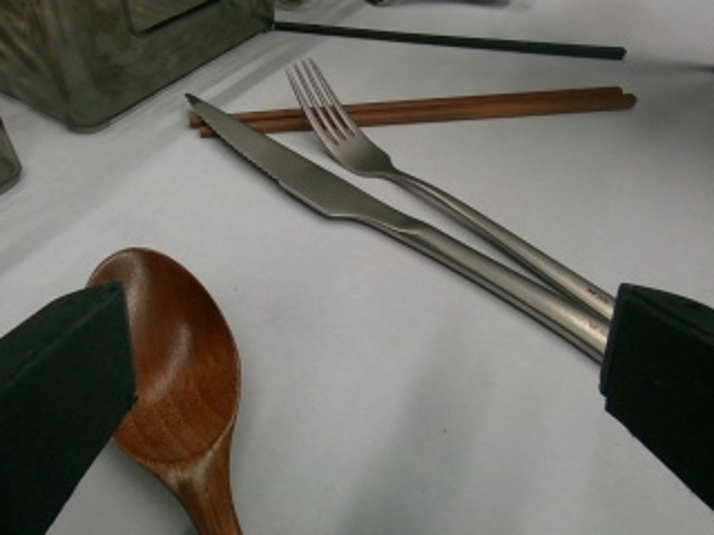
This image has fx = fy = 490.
> What's the range from the camera to the surface at x=556, y=110?
0.278 metres
> What's the range from the camera to the surface at x=85, y=491?
0.116 metres
> What's the range from the camera to the surface at x=137, y=112?
0.219 metres
> What's the range from the camera to the surface at x=59, y=279?
0.155 metres
> What's the range from the camera to the surface at x=326, y=67?
0.274 metres
> What's the range from the camera to the surface at x=371, y=117?
0.241 metres
> What is the distance between the camera and the surface at x=112, y=313?
0.073 metres
